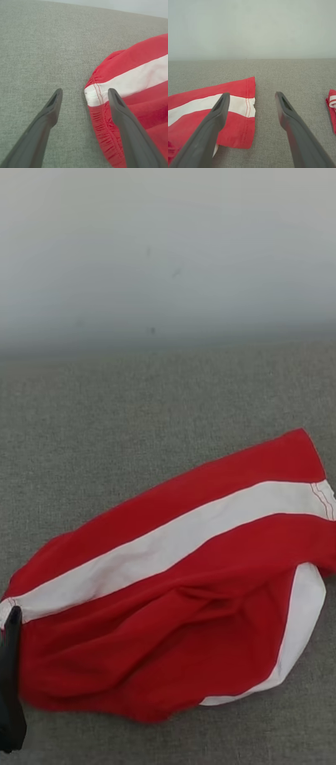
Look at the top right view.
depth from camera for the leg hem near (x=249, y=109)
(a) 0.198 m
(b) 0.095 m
(a)

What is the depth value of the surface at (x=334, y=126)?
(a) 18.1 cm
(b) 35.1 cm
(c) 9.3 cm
(a)

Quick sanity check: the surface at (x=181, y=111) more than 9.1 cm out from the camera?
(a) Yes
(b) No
(a)

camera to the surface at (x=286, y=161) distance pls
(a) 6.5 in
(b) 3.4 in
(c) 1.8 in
(a)

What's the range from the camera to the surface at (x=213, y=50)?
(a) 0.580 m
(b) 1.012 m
(a)

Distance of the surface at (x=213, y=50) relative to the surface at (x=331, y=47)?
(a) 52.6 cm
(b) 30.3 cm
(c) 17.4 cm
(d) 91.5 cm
(a)

